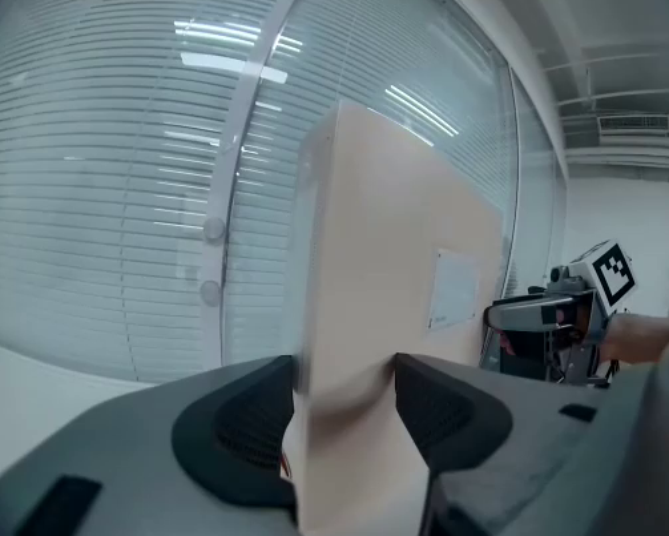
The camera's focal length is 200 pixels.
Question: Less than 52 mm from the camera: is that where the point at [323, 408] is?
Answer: No

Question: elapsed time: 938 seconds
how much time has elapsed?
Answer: 938 seconds

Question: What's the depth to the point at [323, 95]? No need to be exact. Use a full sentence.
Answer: The camera sees the point at [323, 95] at a depth of 321 mm.

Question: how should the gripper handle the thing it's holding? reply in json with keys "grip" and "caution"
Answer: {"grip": "keep both jaws pressed evenly on its opposite sides", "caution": "move slowly and don't let it knock against the glass"}

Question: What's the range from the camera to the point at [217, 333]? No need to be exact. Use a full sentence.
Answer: The camera sees the point at [217, 333] at a depth of 315 mm.

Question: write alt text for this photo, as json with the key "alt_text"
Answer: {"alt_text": "wrist-camera view of a gripper holding a pale, box-like object in front of a glass wall with blinds, with another device carrying a black and white marker off to the right"}

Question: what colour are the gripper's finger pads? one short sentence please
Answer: the finger pads are black.

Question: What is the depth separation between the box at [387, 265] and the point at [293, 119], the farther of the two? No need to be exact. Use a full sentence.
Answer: The distance from the camera to the point at [293, 119] exceeds that to the box at [387, 265] by 219 mm.

